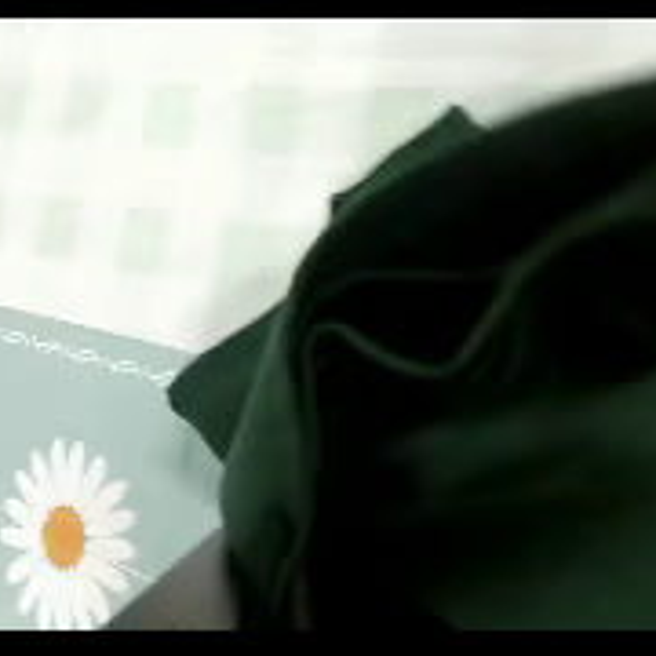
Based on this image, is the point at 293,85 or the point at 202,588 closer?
the point at 202,588

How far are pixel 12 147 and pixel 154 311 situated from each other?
0.509 feet

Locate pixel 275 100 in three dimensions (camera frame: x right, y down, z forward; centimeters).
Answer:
(-2.6, -11.2, 41.8)

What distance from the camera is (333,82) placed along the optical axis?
40.9cm

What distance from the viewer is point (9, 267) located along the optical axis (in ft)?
1.58

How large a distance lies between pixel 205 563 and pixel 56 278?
34.1 cm

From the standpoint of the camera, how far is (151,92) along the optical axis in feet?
1.48

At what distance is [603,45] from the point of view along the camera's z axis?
0.36 metres

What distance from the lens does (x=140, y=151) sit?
0.45 metres

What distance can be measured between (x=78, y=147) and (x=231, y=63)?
0.339ft

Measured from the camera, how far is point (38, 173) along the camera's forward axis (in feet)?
1.58

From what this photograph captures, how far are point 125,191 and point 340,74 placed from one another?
131mm

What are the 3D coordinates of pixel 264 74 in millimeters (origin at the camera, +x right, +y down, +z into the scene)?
(-32, -126, 423)

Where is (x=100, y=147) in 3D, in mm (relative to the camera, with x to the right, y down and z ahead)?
(-126, -100, 461)

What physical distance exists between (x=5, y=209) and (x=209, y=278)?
160mm

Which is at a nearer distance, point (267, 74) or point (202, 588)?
point (202, 588)

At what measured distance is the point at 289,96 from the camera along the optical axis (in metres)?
0.42

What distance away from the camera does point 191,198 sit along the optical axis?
0.43 meters

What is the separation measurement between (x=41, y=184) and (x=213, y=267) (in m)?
0.14

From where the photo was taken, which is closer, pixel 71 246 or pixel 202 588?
pixel 202 588

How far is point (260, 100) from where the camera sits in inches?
16.59
